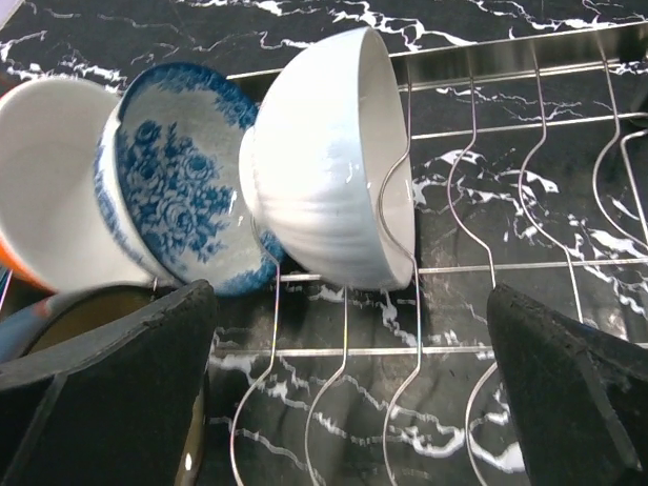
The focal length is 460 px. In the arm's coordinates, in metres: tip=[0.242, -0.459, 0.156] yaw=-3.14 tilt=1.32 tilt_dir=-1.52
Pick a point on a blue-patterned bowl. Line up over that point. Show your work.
Blue-patterned bowl: pixel (185, 181)
Going straight down, the gripper lands at: (398, 363)
Error right in the picture ≈ -0.114 m
Error up in the picture ≈ 0.095 m
Picture right, in the arm's axes = (cos(yaw), sin(yaw)) = (cos(-3.14), sin(-3.14)) = (-1.000, -0.002)
Picture up, in the arm's axes = (-sin(yaw), cos(yaw)) = (0.002, -1.000)
Move = error right × picture right + error up × picture up = -0.114 × (-1.000, -0.002) + 0.095 × (0.002, -1.000) = (0.114, -0.095) m
Target = tip + move = (0.242, -0.459) + (0.114, -0.095) = (0.356, -0.554) m
Length of the move = √(0.114² + (-0.095)²) = 0.148 m
Lined up before moving (within 0.02 m)? 0.148 ≥ 0.02, so no
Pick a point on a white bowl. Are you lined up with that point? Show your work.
White bowl: pixel (327, 160)
Going straight down, the gripper lands at: (398, 363)
Error right in the picture ≈ -0.011 m
Error up in the picture ≈ 0.054 m
Picture right, in the arm's axes = (cos(yaw), sin(yaw)) = (cos(-3.14), sin(-3.14)) = (-1.000, -0.002)
Picture up, in the arm's axes = (-sin(yaw), cos(yaw)) = (0.002, -1.000)
Move = error right × picture right + error up × picture up = -0.011 × (-1.000, -0.002) + 0.054 × (0.002, -1.000) = (0.011, -0.054) m
Target = tip + move = (0.242, -0.459) + (0.011, -0.054) = (0.253, -0.513) m
Length of the move = √(0.011² + (-0.054)²) = 0.055 m
Lined up (within 0.02 m)? 0.055 ≥ 0.02, so no
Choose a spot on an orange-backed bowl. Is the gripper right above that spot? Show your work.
Orange-backed bowl: pixel (21, 181)
Going straight down, the gripper lands at: (398, 363)
Error right in the picture ≈ -0.166 m
Error up in the picture ≈ 0.069 m
Picture right, in the arm's axes = (cos(yaw), sin(yaw)) = (cos(-3.14), sin(-3.14)) = (-1.000, -0.002)
Picture up, in the arm's axes = (-sin(yaw), cos(yaw)) = (0.002, -1.000)
Move = error right × picture right + error up × picture up = -0.166 × (-1.000, -0.002) + 0.069 × (0.002, -1.000) = (0.166, -0.069) m
Target = tip + move = (0.242, -0.459) + (0.166, -0.069) = (0.408, -0.528) m
Length of the move = √(0.166² + (-0.069)²) = 0.180 m
Lined up (within 0.02 m)? 0.180 ≥ 0.02, so no
